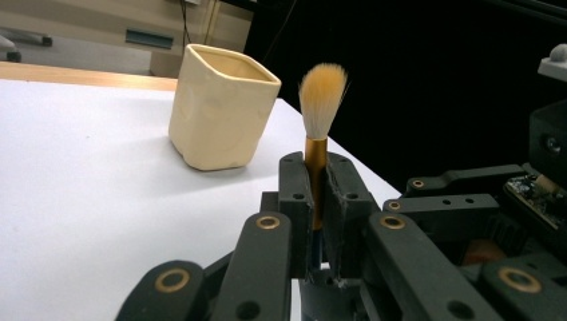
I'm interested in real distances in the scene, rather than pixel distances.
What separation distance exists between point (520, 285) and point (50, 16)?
4.980 ft

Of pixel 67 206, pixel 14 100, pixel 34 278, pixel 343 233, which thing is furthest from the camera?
pixel 14 100

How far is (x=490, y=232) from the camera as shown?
0.412 ft

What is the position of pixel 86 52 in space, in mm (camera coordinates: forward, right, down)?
(1814, -1246, -680)

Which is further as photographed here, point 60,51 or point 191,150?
point 60,51

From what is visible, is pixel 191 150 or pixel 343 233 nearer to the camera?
pixel 343 233

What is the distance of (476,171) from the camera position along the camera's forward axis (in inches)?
5.55

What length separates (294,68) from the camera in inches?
53.51

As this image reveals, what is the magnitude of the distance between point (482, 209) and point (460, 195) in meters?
0.011

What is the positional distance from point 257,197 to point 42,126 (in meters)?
0.216

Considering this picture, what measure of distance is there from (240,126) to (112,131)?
0.457ft

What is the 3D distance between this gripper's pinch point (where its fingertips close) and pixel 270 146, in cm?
29.8

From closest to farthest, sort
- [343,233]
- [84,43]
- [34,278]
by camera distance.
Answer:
[343,233], [34,278], [84,43]

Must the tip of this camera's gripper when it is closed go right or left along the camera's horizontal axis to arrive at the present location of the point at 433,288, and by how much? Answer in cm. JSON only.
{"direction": "right", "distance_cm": 1.8}

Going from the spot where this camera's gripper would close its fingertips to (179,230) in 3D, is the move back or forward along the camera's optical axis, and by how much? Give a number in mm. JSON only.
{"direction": "forward", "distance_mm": 120}

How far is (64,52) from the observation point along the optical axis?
170.7cm

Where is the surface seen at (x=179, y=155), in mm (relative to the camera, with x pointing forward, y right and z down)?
(314, -113, -5)

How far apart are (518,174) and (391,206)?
0.201ft

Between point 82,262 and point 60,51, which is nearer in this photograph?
point 82,262

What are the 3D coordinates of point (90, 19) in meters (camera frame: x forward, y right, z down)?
(1.176, -0.792, -0.578)

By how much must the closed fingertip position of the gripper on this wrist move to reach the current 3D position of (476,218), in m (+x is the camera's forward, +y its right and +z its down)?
(0.011, 0.074, 0.018)

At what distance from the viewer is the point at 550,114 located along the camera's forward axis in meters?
0.108

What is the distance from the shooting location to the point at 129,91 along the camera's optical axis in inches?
15.27

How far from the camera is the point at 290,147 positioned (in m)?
0.429

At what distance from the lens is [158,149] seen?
1.019 ft

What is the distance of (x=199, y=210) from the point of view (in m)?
0.260

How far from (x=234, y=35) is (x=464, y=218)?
1652mm
